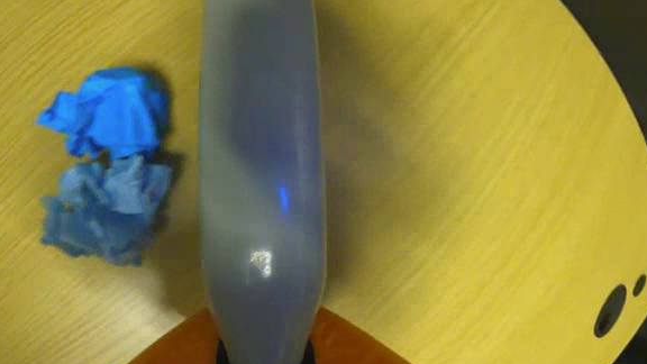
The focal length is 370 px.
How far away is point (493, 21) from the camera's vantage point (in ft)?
0.610

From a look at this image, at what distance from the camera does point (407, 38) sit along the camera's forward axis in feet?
0.554

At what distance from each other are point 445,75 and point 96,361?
0.244 metres

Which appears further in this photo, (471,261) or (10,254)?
(471,261)

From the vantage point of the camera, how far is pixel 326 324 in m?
0.118

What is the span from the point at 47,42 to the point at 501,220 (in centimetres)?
26.2

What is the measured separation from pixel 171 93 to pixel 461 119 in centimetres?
14.4

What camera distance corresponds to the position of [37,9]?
119 mm

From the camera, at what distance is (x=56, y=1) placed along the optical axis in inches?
4.81

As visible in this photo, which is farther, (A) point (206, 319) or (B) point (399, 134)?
(B) point (399, 134)

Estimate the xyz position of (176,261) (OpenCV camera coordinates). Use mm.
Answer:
(-62, 40, 142)

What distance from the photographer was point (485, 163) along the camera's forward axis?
183mm

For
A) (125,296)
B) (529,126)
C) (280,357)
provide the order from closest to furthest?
(280,357) → (125,296) → (529,126)

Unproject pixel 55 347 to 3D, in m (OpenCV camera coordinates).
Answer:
(-0.127, 0.100, 0.125)

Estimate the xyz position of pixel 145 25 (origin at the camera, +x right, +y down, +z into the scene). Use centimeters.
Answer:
(-8.0, -8.3, 13.7)

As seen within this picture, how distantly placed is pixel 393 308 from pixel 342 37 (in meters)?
0.150

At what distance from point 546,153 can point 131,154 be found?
0.231 meters

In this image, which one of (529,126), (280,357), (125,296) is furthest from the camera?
(529,126)

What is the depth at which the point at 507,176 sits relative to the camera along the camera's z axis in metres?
0.188

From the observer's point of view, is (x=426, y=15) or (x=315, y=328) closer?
(x=315, y=328)

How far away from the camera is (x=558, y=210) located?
20.0cm

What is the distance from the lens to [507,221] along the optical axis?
0.616ft

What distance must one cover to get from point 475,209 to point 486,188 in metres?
0.015
